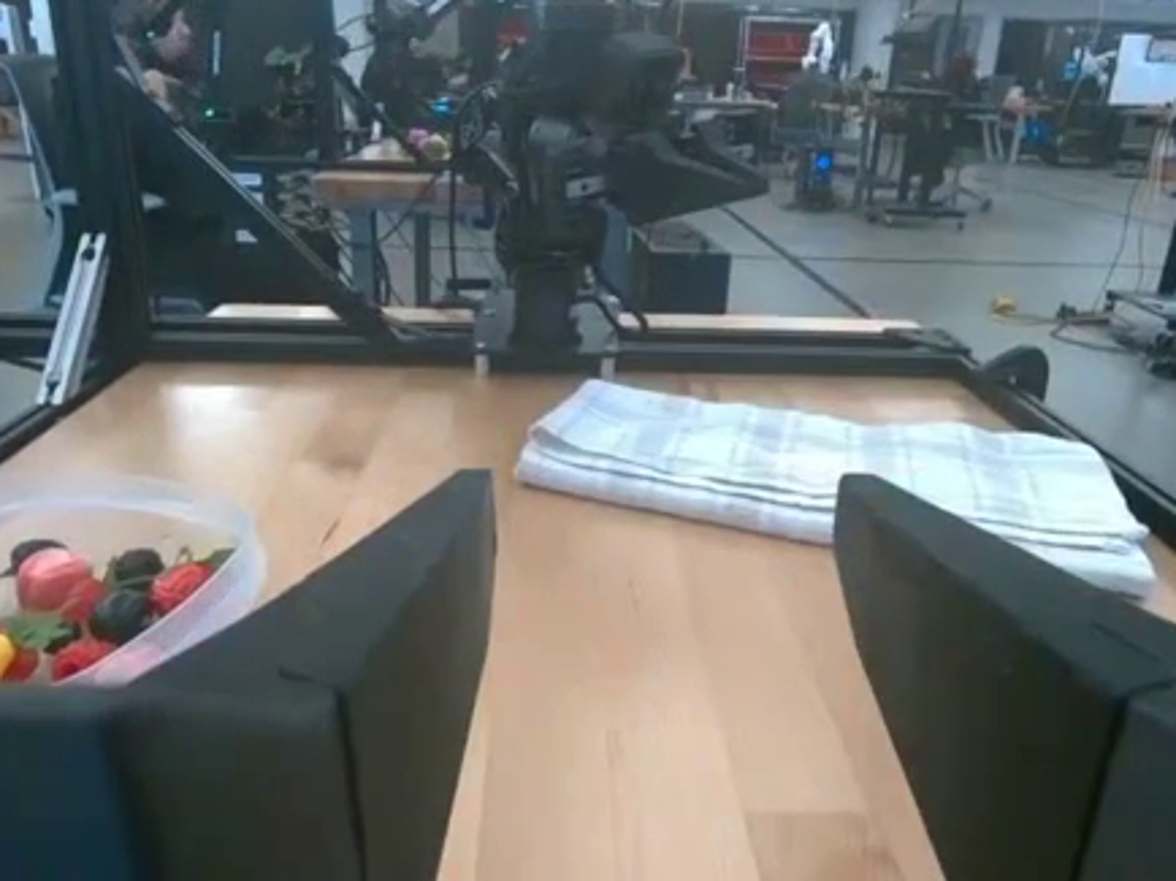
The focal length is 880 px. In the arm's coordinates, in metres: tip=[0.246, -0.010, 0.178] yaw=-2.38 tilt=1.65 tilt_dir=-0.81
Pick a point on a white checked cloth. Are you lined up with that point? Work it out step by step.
White checked cloth: at (735, 464)
Where the gripper would land if it went straight down: below the picture
Error right in the picture ≈ 0.092 m
Error up in the picture ≈ 0.410 m
Picture right, in the arm's axes = (cos(yaw), sin(yaw)) = (cos(-2.38), sin(-2.38)) = (-0.724, -0.690)
Picture up, in the arm's axes = (-sin(yaw), cos(yaw)) = (0.690, -0.724)
Move = error right * picture right + error up * picture up = 0.092 * (-0.724, -0.690) + 0.410 * (0.690, -0.724) = (0.216, -0.360) m
Goal = tip + move = (0.246, -0.010) + (0.216, -0.360) = (0.462, -0.370) m
Distance to move = sqrt(0.216^2 + (-0.360)^2) = 0.420 m
Lined up (within 0.02 m)? 0.420 >= 0.02, so no
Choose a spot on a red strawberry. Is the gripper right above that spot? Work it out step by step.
Red strawberry: at (177, 584)
Where the gripper would land if it went straight down: below the picture
Error right in the picture ≈ -0.170 m
Error up in the picture ≈ 0.222 m
Picture right, in the arm's axes = (cos(yaw), sin(yaw)) = (cos(-2.38), sin(-2.38)) = (-0.724, -0.690)
Picture up, in the arm's axes = (-sin(yaw), cos(yaw)) = (0.690, -0.724)
Move = error right * picture right + error up * picture up = -0.170 * (-0.724, -0.690) + 0.222 * (0.690, -0.724) = (0.276, -0.043) m
Goal = tip + move = (0.246, -0.010) + (0.276, -0.043) = (0.522, -0.053) m
Distance to move = sqrt(0.276^2 + (-0.043)^2) = 0.279 m
Lined up (within 0.02 m)? 0.279 >= 0.02, so no
